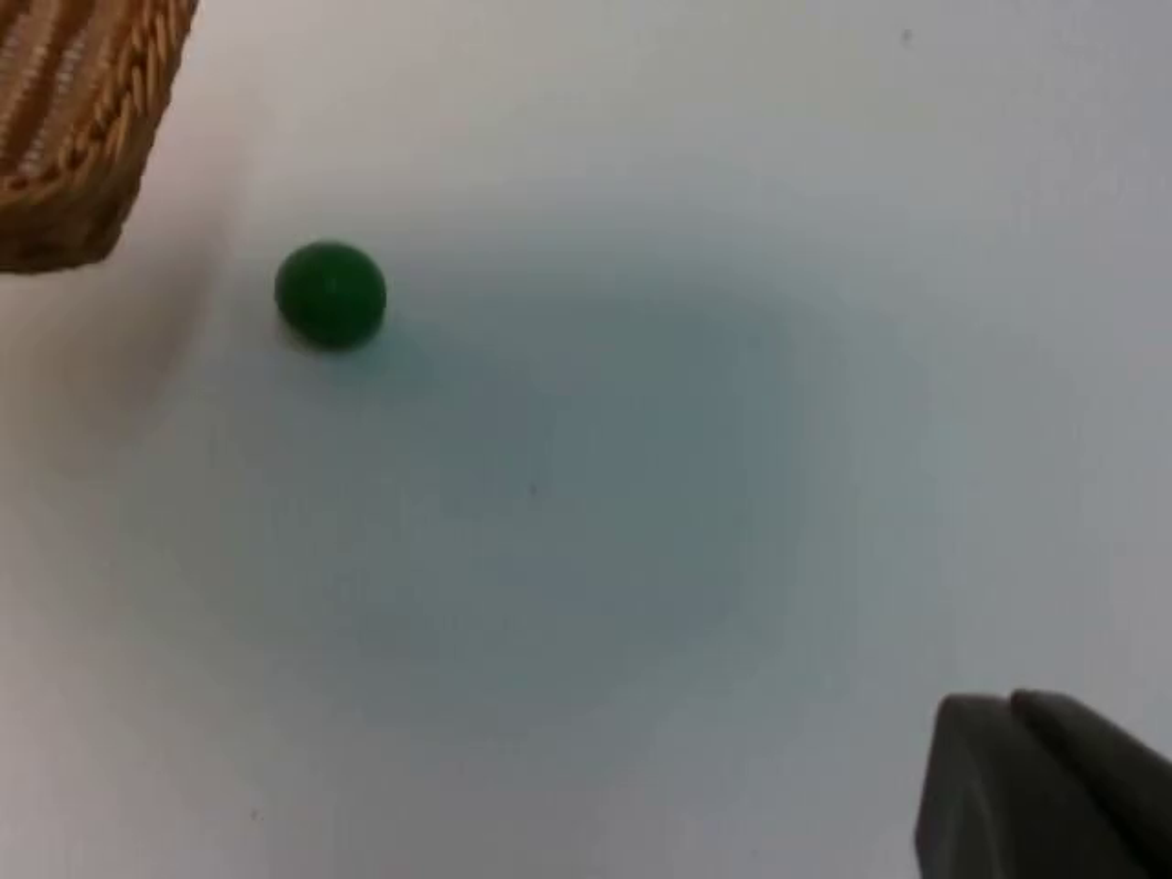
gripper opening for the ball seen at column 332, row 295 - 43 millimeters
